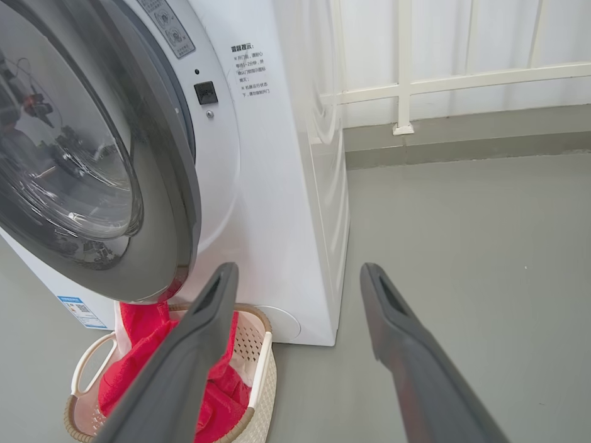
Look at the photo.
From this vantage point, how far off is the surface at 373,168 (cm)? Approximately 118.2 cm
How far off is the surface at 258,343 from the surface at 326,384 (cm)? Approximately 13.8 cm
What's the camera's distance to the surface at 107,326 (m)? Approximately 0.672 m
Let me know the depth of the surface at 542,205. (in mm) Approximately 809 mm
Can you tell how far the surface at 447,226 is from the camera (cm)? Approximately 81.1 cm
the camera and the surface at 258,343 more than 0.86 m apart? Nope
